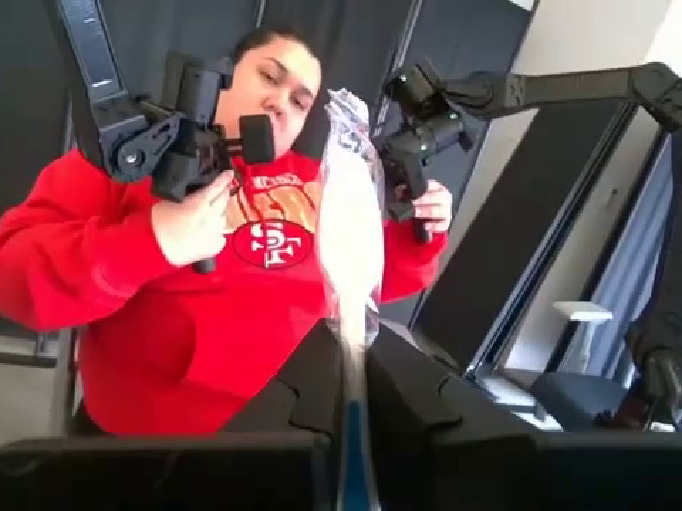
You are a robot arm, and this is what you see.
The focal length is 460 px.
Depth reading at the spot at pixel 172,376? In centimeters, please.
58 centimetres or so.

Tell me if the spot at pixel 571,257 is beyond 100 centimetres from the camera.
Yes.

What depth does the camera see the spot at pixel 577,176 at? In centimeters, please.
Approximately 248 centimetres.

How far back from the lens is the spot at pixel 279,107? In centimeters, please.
73 centimetres, roughly.

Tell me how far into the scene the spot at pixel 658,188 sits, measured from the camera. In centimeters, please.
The depth is 235 centimetres.

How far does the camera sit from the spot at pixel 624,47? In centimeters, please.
Roughly 241 centimetres from the viewpoint.

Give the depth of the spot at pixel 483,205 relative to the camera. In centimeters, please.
The depth is 296 centimetres.

